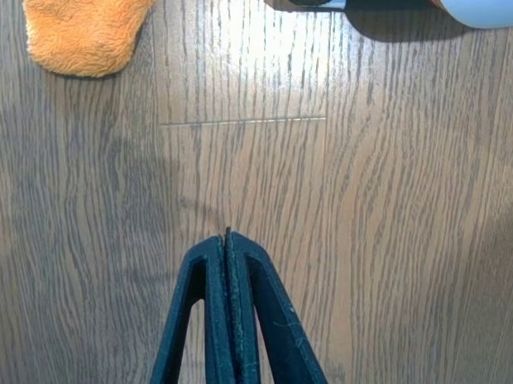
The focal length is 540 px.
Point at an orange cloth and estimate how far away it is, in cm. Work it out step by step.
Location: (83, 20)
Edges: (26, 26), (141, 26)
Size in pixels = 141 - 26 = 115 px
Physical size ~ 8.1 cm
Distance = focal length * physical size / size in pixels = 540 * 8.1 / 115 = 38.0 cm
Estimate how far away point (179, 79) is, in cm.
39.8
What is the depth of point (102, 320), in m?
0.466
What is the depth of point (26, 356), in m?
0.479
